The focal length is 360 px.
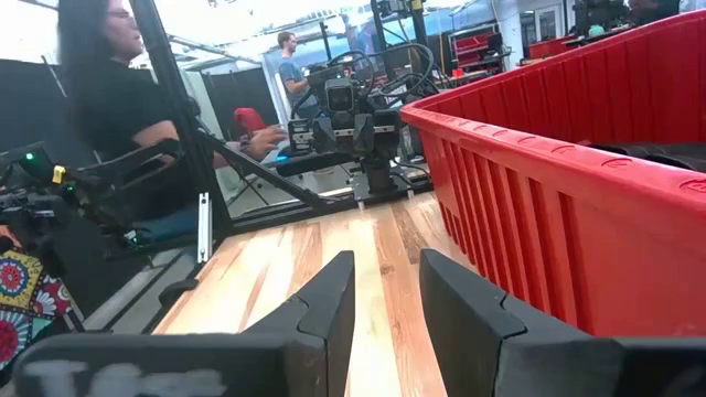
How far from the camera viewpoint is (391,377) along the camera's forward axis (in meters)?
0.316

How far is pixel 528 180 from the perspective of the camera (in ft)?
0.623

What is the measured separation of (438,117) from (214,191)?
56.9cm

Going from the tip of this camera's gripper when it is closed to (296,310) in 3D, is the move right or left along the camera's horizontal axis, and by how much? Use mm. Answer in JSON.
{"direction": "left", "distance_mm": 21}

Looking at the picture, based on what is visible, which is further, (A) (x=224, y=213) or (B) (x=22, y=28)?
(B) (x=22, y=28)

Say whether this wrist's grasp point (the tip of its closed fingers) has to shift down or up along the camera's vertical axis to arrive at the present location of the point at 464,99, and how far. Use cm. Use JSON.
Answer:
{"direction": "up", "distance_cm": 16.7}

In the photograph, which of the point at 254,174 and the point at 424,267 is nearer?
the point at 424,267

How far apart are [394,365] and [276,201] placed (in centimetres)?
60.6

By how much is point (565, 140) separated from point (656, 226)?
51.7 cm

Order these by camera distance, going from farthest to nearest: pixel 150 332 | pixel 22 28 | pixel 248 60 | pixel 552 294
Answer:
pixel 248 60
pixel 22 28
pixel 150 332
pixel 552 294

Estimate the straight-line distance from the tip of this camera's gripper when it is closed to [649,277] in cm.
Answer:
9.6

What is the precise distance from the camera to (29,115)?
2.179 m

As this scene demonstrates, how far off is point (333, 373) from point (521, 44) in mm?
6368

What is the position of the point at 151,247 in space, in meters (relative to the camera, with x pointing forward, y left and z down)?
(0.798, 0.452, 0.106)

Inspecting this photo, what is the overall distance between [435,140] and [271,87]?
16.816 feet

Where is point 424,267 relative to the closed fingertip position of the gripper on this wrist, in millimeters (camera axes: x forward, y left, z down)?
(-9, -9, 0)

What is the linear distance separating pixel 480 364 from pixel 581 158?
109 mm

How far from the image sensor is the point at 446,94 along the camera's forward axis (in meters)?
0.530

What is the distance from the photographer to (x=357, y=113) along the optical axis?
24.10 inches

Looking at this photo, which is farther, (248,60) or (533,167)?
(248,60)

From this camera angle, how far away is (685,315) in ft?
0.373

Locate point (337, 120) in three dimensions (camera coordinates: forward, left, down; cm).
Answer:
(60.2, 2.7, -13.3)

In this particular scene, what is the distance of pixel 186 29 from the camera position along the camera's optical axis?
5022mm

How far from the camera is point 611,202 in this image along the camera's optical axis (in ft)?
0.390

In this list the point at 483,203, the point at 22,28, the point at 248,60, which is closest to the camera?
the point at 483,203

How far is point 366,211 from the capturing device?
73.5cm

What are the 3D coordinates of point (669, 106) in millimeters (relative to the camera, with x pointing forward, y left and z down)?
(531, -473, -141)
